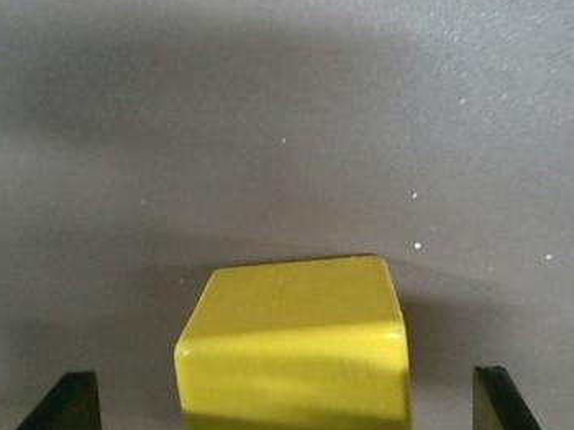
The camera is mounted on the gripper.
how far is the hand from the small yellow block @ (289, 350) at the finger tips 37 mm away.
